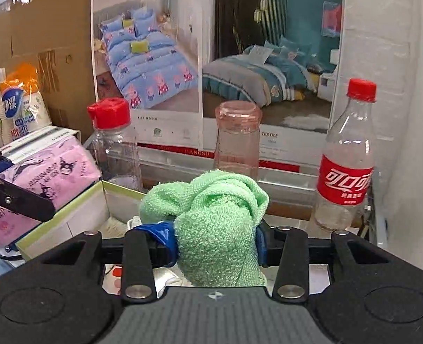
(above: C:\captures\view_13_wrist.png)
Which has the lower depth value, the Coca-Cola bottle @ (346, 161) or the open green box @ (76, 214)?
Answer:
The nearer one is the Coca-Cola bottle.
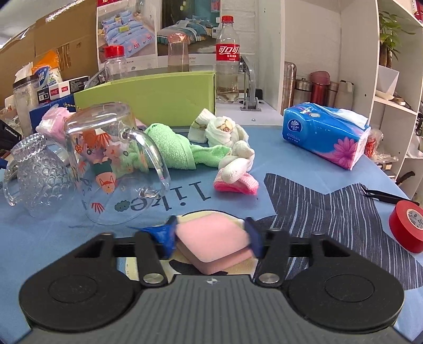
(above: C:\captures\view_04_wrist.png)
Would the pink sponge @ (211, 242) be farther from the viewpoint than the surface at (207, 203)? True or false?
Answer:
False
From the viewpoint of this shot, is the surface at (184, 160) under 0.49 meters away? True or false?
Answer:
True
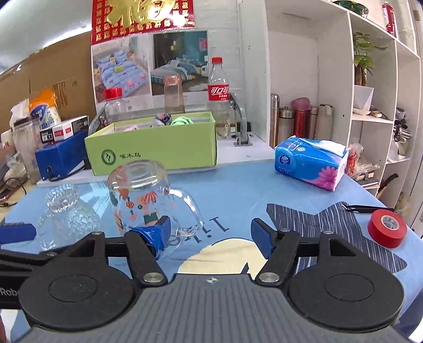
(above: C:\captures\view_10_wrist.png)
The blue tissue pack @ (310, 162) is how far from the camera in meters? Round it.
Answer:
I'd say 0.32 meters.
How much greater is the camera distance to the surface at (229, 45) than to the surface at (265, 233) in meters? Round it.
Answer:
Roughly 0.47 meters.
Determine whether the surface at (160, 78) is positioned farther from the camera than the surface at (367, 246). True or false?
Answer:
True
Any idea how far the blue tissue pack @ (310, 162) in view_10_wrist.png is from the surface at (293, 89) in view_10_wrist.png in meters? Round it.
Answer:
0.48 meters or so.
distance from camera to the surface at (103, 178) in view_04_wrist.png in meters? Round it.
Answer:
Looks like 0.15 meters.
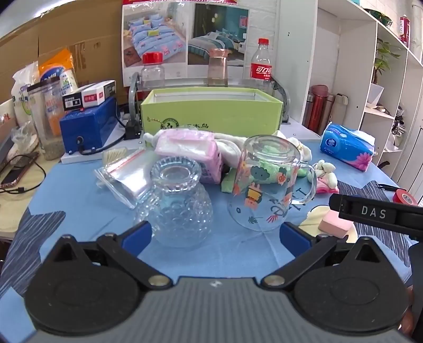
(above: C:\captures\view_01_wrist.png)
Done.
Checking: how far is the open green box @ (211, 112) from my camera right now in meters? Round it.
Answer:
Roughly 0.36 meters.
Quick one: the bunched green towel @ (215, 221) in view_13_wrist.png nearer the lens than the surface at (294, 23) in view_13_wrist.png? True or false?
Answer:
True
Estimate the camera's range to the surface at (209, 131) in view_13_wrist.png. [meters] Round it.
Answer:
Somewhere near 0.41 meters.
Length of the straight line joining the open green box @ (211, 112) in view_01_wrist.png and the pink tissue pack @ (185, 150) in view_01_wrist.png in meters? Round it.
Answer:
About 0.17 meters.
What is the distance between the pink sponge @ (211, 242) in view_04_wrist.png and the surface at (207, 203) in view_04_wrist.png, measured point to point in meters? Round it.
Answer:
Looks like 0.06 meters.
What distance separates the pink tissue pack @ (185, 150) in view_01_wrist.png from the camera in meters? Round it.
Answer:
The pink tissue pack @ (185, 150) in view_01_wrist.png sits about 0.21 meters away.
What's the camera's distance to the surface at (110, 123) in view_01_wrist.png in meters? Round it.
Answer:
Depth: 0.43 meters.
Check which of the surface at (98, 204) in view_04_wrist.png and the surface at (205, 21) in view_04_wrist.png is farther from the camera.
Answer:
Probably the surface at (205, 21) in view_04_wrist.png.
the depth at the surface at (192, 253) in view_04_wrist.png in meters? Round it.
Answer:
Its depth is about 0.13 meters.
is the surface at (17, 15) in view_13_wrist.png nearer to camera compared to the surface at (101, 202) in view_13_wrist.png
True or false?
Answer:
False
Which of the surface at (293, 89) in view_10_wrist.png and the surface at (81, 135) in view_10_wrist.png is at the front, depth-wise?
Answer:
The surface at (81, 135) in view_10_wrist.png is nearer.
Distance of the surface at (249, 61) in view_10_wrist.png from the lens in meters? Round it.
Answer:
Estimated at 0.55 meters.
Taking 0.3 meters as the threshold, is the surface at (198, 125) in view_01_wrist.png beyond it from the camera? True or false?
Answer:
True
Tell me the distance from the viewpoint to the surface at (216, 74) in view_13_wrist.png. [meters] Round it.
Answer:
I'd say 0.36 meters.
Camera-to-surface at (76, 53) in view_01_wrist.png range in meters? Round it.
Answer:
About 0.41 meters from the camera.
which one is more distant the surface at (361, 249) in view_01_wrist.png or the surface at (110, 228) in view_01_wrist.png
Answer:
That's the surface at (110, 228) in view_01_wrist.png.
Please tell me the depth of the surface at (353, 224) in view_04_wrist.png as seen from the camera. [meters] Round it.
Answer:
Somewhere near 0.16 meters.
